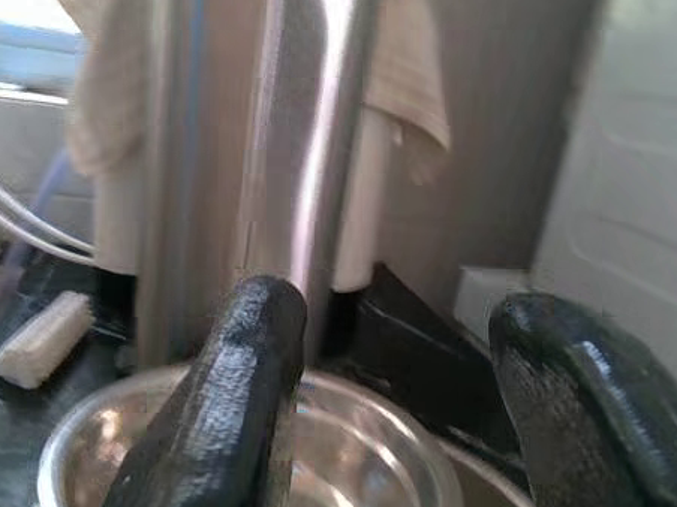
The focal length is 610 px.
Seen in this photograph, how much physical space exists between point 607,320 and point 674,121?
374mm

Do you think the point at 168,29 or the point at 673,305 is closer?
the point at 168,29

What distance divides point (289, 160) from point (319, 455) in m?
0.139

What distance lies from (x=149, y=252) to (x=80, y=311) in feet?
0.316

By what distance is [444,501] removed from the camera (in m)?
0.212

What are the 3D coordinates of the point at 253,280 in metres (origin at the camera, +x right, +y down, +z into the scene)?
(-0.013, 0.004, 0.093)

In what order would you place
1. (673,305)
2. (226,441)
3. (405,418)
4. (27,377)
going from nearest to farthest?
(226,441) → (405,418) → (27,377) → (673,305)

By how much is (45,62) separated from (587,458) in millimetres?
554

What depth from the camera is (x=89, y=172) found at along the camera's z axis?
0.377 metres

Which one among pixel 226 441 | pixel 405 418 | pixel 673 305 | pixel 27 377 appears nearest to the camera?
pixel 226 441

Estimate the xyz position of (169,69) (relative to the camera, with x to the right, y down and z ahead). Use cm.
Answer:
(-7.9, -8.6, 28.2)

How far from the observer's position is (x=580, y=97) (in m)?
0.473

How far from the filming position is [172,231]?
29.9 centimetres

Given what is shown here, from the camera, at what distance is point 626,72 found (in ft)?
1.426

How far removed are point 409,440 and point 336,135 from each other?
14.8 cm

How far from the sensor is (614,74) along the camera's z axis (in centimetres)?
44.4

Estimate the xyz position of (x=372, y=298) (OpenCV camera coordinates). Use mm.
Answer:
(30, 40, 536)

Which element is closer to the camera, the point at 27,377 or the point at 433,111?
the point at 27,377

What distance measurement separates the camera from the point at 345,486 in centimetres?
24.4

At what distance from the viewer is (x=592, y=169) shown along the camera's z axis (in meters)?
0.456

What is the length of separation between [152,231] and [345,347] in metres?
0.184

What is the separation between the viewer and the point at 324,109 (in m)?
0.292

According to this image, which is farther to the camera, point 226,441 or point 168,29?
point 168,29
